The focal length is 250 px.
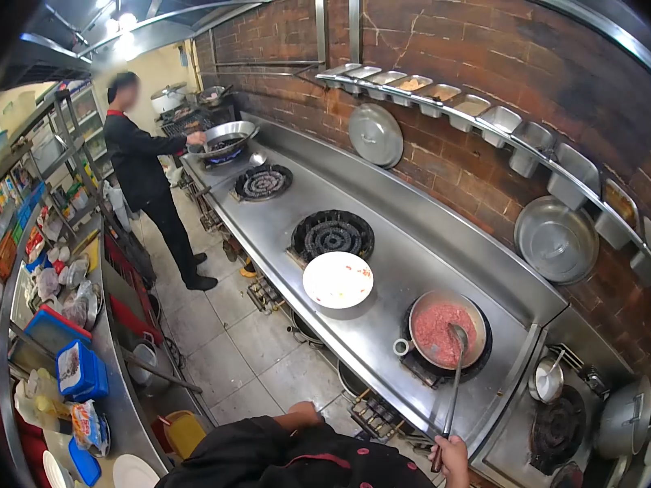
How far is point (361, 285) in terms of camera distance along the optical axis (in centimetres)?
81.9

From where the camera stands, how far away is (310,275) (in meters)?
0.827

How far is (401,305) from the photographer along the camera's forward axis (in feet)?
2.683

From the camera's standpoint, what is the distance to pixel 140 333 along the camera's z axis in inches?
46.23

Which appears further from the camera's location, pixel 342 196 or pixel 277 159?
pixel 277 159

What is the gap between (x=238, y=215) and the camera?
116.7 cm

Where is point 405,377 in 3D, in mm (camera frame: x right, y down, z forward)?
(236, 397, 642)

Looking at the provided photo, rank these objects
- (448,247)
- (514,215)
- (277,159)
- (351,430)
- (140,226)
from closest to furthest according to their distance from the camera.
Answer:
1. (514,215)
2. (448,247)
3. (351,430)
4. (277,159)
5. (140,226)

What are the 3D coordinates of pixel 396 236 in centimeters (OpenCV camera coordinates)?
(29.6, -3.1, 102.7)

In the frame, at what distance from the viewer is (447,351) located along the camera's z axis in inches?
25.67

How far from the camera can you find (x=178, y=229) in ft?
4.976

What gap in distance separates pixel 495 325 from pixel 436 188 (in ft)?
1.897

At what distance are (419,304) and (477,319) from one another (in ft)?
0.716

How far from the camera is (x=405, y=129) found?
87.1 centimetres

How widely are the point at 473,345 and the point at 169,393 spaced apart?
155.7 centimetres

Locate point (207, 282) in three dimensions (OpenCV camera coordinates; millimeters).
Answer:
(-921, 288, 1781)

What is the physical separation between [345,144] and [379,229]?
489 mm

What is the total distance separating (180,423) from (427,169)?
5.287 ft

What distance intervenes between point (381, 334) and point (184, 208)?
250.7 cm

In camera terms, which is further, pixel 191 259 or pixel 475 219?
pixel 191 259

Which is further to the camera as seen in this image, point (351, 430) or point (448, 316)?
point (351, 430)

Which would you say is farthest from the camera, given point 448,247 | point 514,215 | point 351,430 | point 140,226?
point 140,226

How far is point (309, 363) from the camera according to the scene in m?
1.411
